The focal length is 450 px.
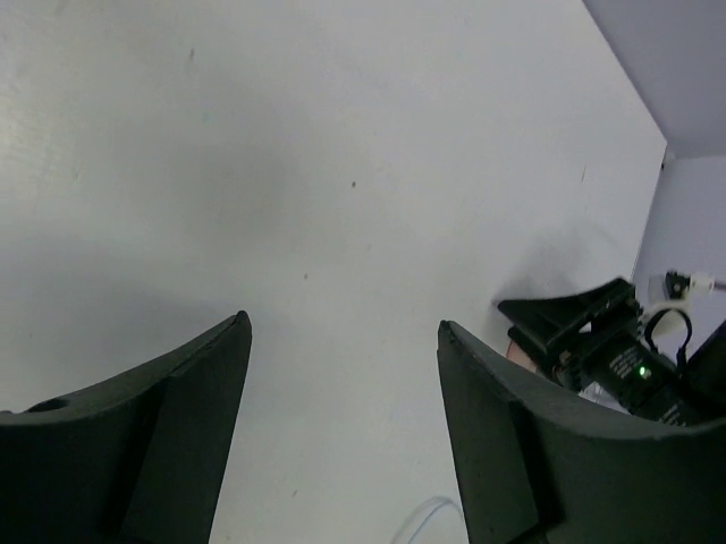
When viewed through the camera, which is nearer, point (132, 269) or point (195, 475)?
point (195, 475)

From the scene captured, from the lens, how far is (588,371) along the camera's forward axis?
42.1 centimetres

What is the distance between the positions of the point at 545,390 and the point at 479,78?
40.6 centimetres

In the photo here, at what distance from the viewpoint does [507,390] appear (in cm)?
8.7

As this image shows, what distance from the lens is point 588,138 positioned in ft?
1.87

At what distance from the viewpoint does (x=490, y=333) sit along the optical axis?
1.633ft

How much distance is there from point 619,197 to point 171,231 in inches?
25.08

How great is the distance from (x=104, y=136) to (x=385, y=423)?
12.62 inches

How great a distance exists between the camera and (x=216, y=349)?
0.12 meters

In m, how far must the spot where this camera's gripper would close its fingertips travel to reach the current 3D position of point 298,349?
0.20

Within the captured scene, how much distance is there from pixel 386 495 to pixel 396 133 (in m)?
0.34

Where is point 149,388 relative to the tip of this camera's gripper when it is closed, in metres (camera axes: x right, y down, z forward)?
(-0.035, 0.004, -0.064)

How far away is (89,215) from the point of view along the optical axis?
0.800 feet

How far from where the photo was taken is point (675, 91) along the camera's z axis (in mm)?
629

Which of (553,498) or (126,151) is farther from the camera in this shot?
(126,151)

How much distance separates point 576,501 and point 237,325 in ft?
0.34

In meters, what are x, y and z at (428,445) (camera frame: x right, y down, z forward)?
(0.069, 0.177, 0.458)

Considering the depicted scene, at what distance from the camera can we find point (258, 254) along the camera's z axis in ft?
1.02

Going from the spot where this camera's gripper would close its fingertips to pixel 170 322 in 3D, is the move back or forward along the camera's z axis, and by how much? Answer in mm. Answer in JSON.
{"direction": "forward", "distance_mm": 130}

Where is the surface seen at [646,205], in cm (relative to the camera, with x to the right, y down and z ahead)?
(46.6, -11.3, 72.0)

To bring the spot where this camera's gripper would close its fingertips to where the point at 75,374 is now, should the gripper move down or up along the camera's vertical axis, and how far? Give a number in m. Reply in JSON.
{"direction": "down", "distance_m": 0.039}

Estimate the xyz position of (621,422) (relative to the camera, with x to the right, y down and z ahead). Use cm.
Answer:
(4.0, 2.3, 6.7)

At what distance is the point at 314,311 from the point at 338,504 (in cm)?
18.3

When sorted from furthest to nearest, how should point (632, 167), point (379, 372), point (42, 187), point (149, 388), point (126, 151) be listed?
1. point (632, 167)
2. point (379, 372)
3. point (126, 151)
4. point (42, 187)
5. point (149, 388)

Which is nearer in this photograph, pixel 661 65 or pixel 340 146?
pixel 340 146

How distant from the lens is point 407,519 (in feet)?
1.50

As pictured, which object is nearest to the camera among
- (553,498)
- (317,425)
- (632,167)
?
(553,498)
